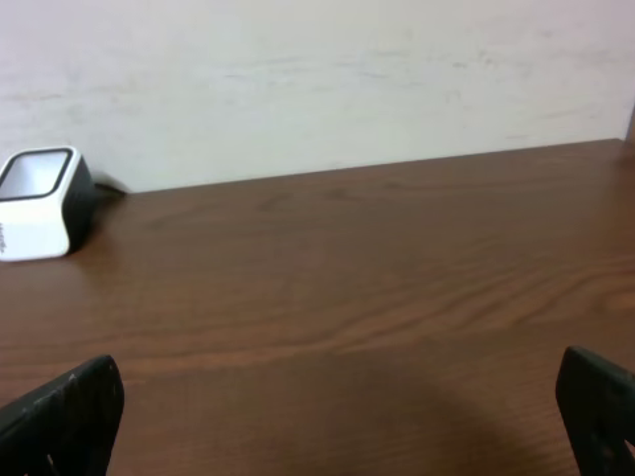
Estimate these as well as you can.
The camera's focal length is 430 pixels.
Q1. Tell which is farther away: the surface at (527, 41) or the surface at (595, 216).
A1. the surface at (527, 41)

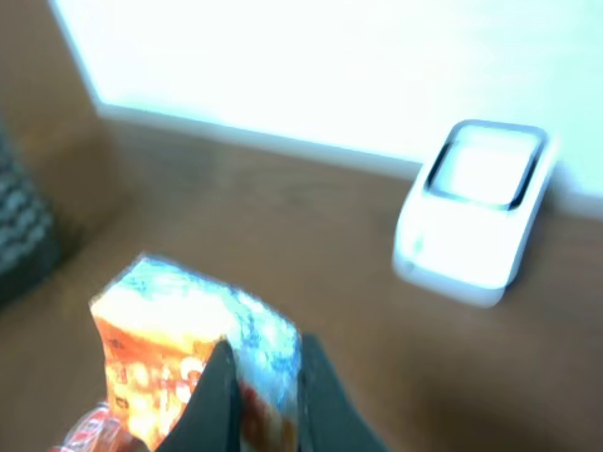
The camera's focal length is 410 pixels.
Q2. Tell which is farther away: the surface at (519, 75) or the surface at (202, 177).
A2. the surface at (202, 177)

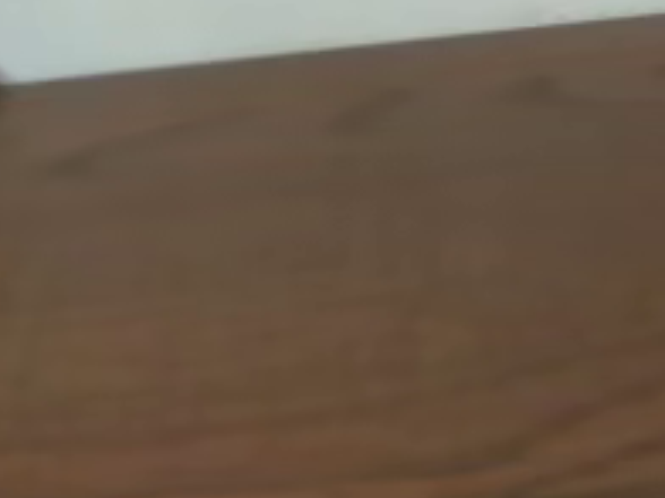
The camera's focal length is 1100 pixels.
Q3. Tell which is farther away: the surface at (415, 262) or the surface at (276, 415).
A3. the surface at (415, 262)

